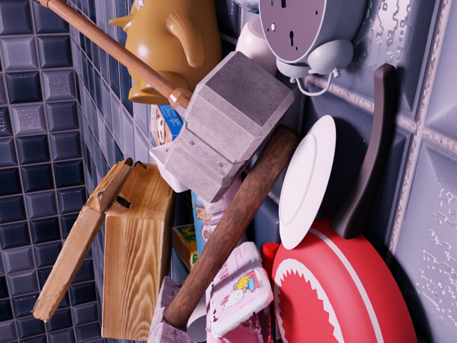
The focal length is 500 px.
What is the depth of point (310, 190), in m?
0.481
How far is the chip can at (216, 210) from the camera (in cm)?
70.5
